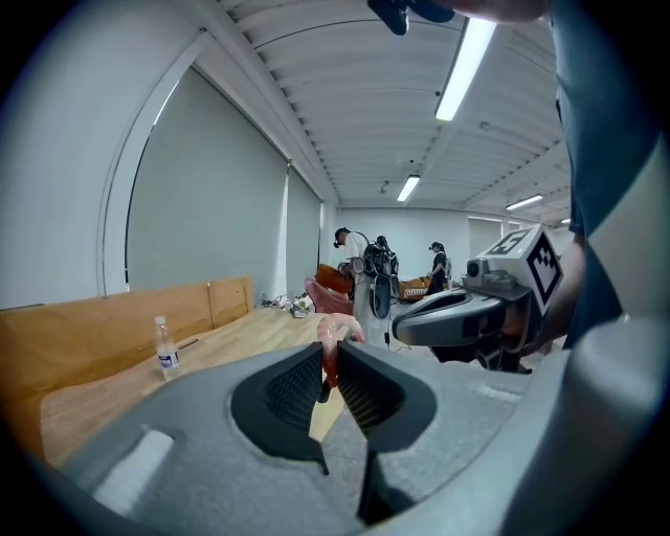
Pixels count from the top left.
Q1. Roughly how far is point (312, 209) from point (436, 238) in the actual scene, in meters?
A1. ~3.748 meters.

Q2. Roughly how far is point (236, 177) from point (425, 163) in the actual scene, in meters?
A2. ~2.984 meters.

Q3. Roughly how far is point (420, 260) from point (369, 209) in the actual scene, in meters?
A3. ~2.182 meters.

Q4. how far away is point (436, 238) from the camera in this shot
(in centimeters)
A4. ~432.0 centimeters.

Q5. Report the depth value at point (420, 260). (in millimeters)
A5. ~4403 millimeters.

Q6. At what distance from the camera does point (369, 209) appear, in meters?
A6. ~4.635 meters.

